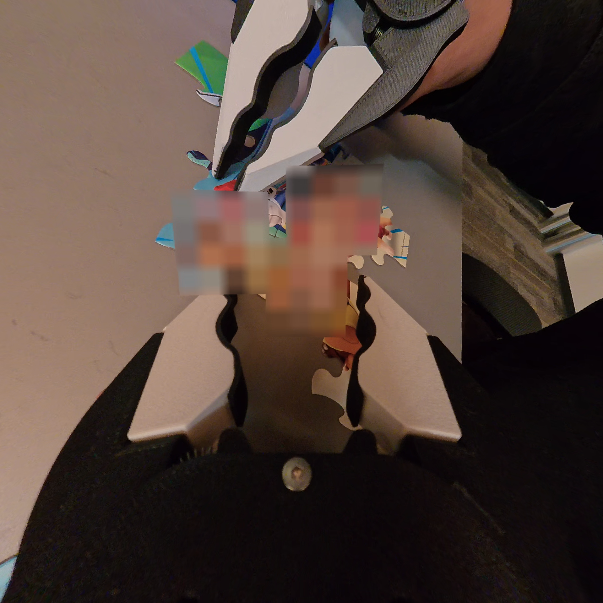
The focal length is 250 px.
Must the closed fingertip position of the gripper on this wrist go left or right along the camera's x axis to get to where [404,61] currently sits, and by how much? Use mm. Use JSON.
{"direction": "right", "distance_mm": 45}

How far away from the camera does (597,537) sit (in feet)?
0.475

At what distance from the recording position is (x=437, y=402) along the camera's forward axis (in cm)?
6.8

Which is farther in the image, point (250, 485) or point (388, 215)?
point (388, 215)

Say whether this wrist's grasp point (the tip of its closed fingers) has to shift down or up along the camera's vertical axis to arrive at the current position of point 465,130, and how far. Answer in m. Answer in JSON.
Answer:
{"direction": "up", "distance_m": 0.132}

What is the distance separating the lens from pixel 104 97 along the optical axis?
151 mm

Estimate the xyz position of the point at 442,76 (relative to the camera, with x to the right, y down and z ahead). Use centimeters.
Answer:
(8.3, -13.3, 14.9)

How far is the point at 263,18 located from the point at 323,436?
21.4cm

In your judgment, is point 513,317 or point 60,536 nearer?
point 60,536

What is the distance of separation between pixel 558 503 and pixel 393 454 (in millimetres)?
190

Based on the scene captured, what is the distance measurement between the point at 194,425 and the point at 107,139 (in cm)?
17.0

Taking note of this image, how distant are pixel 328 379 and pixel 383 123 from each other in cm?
29.6

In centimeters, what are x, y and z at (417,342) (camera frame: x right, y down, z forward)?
(4.0, 1.4, 8.7)

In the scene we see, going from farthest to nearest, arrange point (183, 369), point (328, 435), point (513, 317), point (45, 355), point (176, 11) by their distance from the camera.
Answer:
1. point (513, 317)
2. point (176, 11)
3. point (328, 435)
4. point (45, 355)
5. point (183, 369)

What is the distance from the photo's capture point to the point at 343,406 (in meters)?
0.160

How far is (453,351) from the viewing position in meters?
0.225

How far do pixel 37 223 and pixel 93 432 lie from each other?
11.5 cm

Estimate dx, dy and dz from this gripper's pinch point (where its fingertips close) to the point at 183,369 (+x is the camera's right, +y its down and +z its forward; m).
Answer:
(-0.036, 0.035, -0.076)

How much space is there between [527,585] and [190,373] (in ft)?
0.263

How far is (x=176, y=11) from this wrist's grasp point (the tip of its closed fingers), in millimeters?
238

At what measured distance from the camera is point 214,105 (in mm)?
187

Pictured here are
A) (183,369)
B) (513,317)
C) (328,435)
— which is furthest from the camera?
(513,317)

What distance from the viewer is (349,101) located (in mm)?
120

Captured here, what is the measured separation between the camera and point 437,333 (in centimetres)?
22.2

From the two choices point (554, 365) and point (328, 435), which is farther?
point (554, 365)

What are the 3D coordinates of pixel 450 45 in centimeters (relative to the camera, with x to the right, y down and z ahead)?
(8.2, -14.1, 13.9)

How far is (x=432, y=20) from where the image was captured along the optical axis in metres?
0.104
